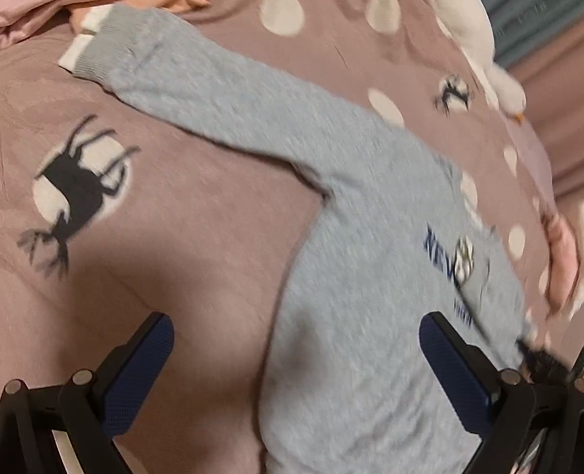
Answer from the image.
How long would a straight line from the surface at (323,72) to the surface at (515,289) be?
19.4 inches
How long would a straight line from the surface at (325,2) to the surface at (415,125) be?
9.5 inches
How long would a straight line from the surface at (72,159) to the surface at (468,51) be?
30.2 inches
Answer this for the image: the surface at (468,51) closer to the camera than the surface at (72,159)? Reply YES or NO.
NO
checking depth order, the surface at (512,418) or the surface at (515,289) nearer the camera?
the surface at (512,418)
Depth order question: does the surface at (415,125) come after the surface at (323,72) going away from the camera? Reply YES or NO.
YES
